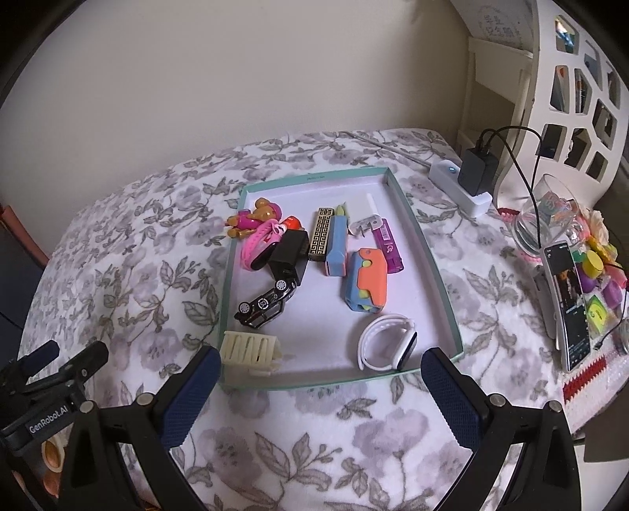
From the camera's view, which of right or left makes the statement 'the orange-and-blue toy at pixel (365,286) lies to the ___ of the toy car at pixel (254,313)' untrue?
Left
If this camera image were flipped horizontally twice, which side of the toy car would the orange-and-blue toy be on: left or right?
Right
